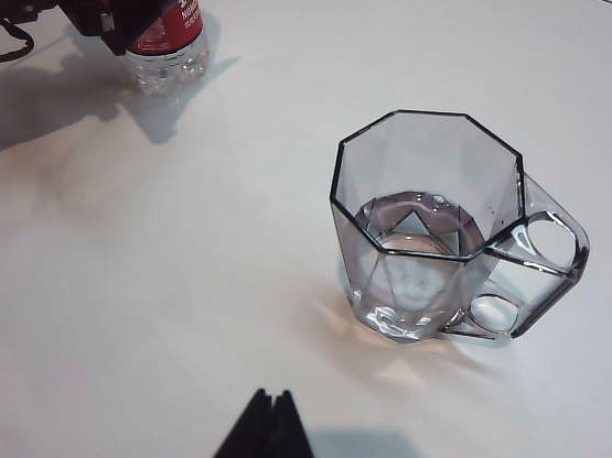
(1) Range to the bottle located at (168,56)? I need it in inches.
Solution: Close to 14.4 in.
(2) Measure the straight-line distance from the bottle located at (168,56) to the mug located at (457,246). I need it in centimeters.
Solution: I get 24.4 cm.
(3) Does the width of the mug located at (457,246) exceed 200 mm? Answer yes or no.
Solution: No.
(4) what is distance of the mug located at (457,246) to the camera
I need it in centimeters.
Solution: Estimated at 28.2 cm.
